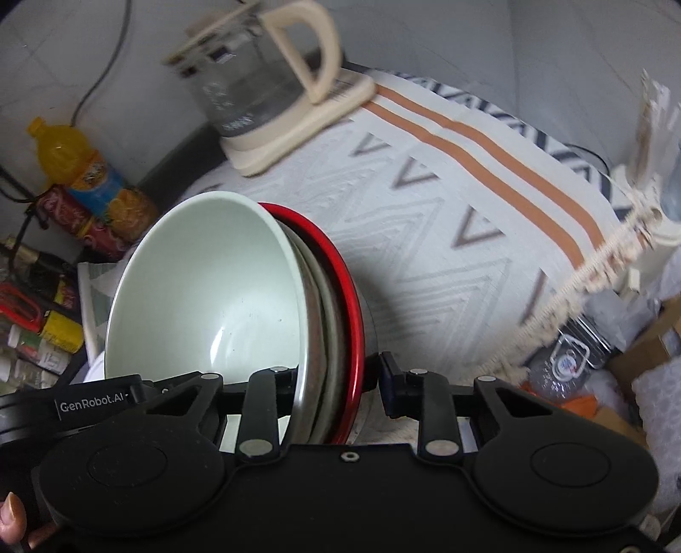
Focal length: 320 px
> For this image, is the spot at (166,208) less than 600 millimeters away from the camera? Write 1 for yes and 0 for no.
1
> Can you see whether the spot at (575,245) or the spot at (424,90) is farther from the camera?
The spot at (424,90).
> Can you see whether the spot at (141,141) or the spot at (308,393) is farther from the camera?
The spot at (141,141).
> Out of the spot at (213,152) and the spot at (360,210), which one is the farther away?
The spot at (213,152).
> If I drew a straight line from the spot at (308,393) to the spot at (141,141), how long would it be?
~547 millimeters.
